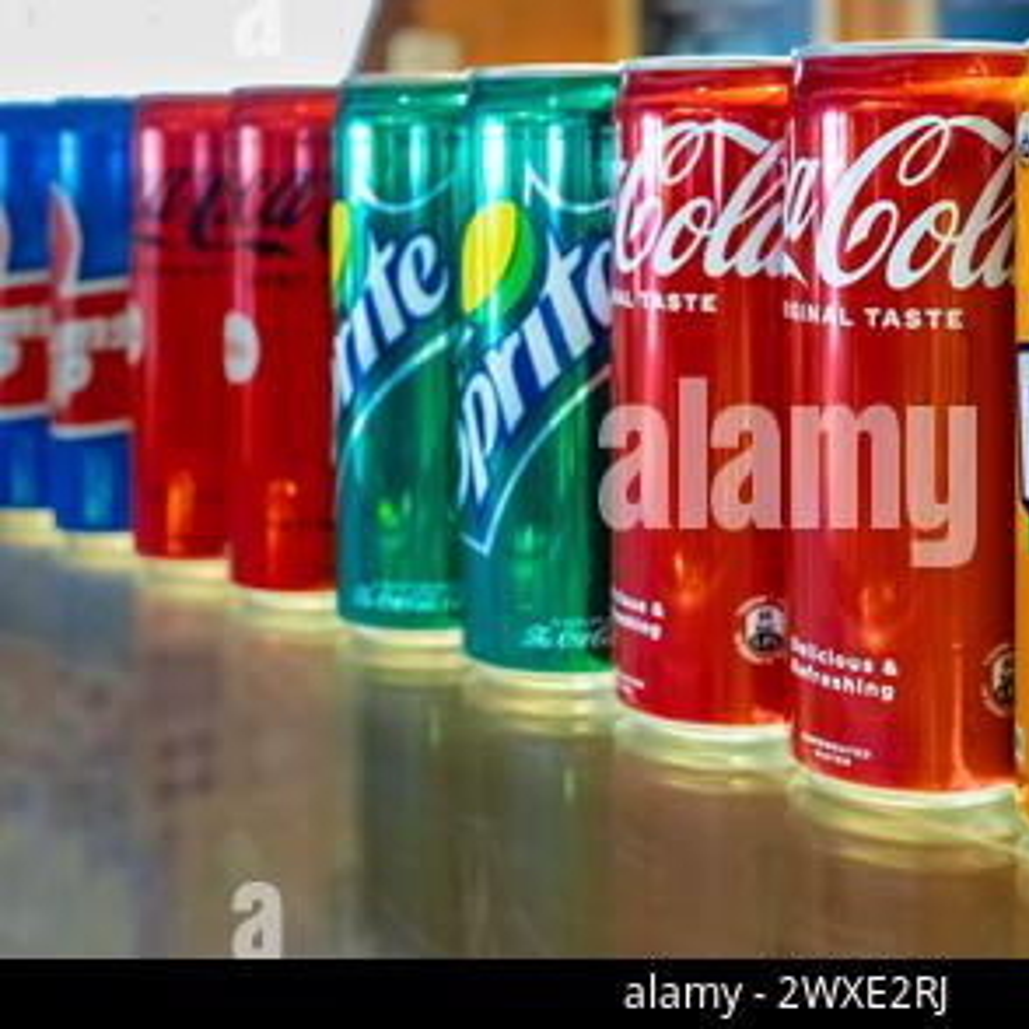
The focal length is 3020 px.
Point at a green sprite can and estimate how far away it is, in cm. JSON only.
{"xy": [537, 369], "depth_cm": 65.6}
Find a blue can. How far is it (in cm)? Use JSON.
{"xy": [92, 316], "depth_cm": 82.6}
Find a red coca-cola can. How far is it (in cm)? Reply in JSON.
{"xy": [904, 414], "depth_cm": 57.7}
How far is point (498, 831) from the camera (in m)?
0.596
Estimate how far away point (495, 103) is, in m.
0.648
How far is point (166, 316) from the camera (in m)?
0.781
